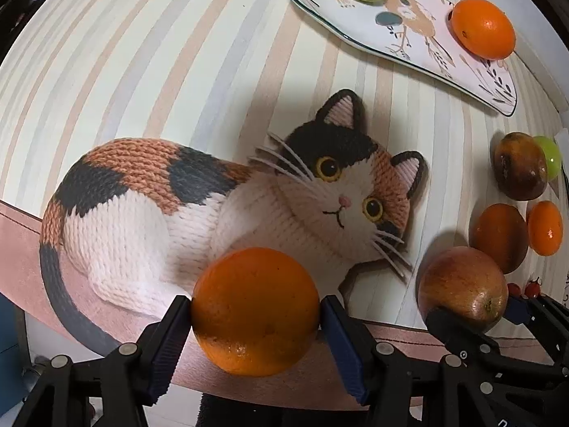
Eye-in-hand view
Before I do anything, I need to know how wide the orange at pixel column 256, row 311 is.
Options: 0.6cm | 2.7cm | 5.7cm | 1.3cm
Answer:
5.7cm
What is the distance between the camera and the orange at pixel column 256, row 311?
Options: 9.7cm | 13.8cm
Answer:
9.7cm
